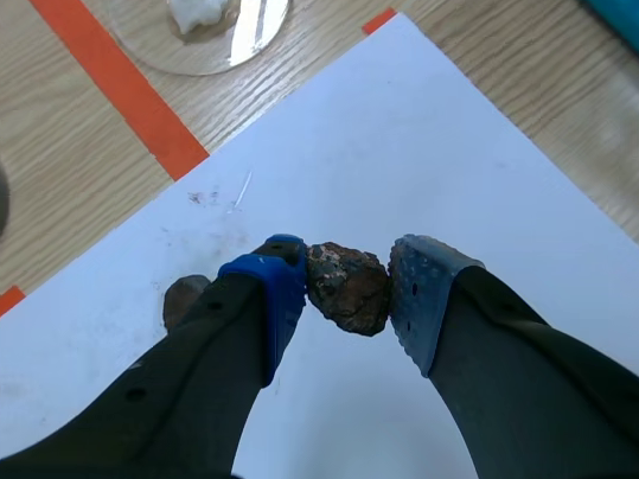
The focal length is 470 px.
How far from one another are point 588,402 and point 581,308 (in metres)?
0.146

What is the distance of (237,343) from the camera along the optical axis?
0.317 ft

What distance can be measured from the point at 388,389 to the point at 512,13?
0.190 m

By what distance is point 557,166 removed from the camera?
214 mm

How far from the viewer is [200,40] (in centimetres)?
22.7

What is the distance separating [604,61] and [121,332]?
255 mm

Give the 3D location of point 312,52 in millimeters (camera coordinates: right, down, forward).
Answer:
(-4, -89, 227)

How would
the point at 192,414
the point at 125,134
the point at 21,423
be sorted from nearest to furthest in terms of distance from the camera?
the point at 192,414, the point at 21,423, the point at 125,134

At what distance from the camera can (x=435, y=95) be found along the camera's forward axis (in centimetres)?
22.2

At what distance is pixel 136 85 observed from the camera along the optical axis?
222 millimetres

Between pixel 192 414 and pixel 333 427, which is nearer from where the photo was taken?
pixel 192 414

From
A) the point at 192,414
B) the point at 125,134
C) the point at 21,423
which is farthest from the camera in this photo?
the point at 125,134

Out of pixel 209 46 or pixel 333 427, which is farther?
pixel 209 46

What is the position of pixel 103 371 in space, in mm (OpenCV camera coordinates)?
(-90, 55, 189)

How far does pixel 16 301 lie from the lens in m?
0.196

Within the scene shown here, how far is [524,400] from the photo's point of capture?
8.5 centimetres

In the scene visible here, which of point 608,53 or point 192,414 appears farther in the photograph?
point 608,53

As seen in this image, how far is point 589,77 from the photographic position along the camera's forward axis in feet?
0.742

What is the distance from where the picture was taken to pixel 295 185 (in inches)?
8.28

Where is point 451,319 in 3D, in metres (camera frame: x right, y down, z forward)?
(0.029, 0.018, 0.104)

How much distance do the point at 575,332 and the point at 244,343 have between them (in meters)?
0.157

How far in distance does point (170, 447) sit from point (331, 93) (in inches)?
7.31

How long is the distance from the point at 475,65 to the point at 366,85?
54mm
